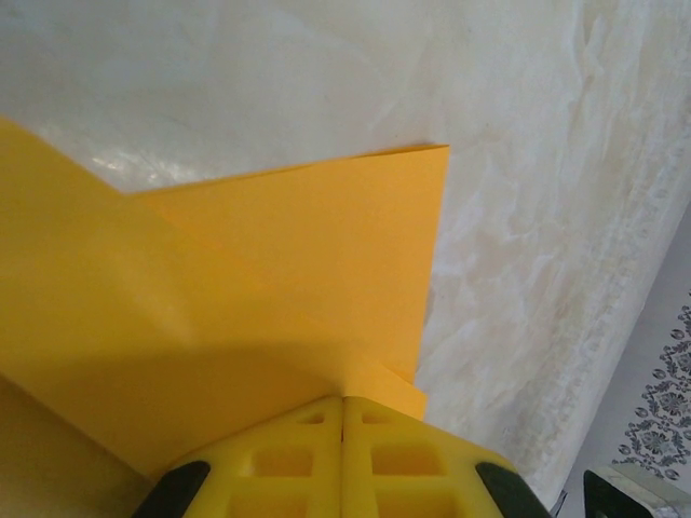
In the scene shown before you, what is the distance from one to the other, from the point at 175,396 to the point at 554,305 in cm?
19.1

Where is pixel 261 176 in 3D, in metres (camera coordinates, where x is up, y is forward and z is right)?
(0.012, 0.060, -0.011)

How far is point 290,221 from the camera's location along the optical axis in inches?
2.64

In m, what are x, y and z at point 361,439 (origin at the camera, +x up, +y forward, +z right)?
(-0.030, 0.071, 0.004)

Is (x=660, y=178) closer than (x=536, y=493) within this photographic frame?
Yes

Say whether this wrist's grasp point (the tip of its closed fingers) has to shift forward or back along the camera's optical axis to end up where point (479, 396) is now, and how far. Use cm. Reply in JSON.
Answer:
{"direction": "forward", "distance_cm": 7.3}

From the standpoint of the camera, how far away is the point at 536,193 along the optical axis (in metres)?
0.14

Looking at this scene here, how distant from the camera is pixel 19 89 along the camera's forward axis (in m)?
0.04

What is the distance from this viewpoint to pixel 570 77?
12.7cm

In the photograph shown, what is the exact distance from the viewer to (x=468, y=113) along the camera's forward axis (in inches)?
3.65

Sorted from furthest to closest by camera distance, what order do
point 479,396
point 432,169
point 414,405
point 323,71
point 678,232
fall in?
1. point 678,232
2. point 479,396
3. point 414,405
4. point 432,169
5. point 323,71

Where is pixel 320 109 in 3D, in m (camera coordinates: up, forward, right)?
(0.023, 0.063, -0.003)

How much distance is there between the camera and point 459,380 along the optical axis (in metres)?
0.14

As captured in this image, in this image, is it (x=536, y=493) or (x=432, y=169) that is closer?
(x=432, y=169)

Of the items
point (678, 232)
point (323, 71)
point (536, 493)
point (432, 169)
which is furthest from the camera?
point (678, 232)

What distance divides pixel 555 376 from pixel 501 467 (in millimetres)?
235

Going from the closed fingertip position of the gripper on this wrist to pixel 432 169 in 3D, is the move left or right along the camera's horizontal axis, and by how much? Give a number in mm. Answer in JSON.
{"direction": "right", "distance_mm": 19}

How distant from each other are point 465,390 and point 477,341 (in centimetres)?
2.1

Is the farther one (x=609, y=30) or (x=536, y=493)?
(x=536, y=493)

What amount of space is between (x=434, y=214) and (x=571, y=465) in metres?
0.62

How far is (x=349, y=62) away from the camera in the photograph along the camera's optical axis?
6.4 cm

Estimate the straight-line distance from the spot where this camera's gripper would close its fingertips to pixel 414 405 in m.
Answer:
0.04

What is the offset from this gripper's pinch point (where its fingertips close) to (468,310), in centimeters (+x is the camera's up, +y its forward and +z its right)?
(2.0, 3.5, 3.9)

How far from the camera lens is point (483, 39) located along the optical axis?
0.287 ft

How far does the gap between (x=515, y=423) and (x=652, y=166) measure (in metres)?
0.19

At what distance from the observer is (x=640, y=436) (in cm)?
58.0
